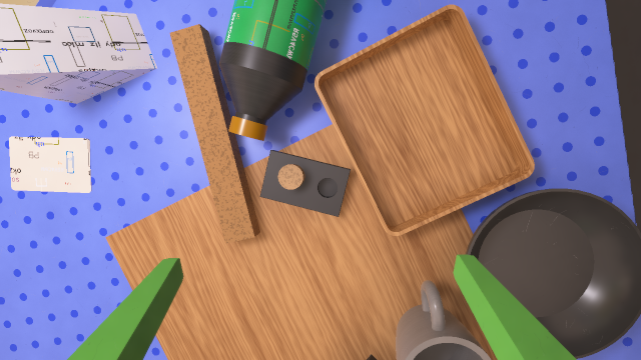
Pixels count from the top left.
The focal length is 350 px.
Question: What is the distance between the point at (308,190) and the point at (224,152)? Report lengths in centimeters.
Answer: 8.2

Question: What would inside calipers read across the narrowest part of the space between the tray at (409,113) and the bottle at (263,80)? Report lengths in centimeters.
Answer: 0.8

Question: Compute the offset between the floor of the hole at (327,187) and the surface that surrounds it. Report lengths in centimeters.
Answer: 0.8

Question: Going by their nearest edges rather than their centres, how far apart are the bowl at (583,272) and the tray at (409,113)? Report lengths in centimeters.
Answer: 1.0

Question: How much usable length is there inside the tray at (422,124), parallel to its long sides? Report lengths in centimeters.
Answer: 14.5

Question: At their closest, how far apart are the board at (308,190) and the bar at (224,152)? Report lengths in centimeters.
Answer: 1.1

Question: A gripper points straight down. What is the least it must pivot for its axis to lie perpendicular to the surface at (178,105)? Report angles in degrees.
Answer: 0

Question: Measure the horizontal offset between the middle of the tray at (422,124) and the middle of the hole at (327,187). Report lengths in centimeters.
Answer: 9.6

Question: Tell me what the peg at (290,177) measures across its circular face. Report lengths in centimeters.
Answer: 2.2

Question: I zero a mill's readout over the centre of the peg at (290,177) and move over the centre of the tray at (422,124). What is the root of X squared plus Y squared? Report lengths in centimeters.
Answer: 11.9

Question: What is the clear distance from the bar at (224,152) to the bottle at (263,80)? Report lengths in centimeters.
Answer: 1.0

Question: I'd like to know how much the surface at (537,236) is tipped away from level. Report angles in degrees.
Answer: 0

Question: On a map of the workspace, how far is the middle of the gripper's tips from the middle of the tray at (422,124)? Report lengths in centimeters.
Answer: 9.0

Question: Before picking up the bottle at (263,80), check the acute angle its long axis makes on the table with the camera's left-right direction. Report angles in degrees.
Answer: 74

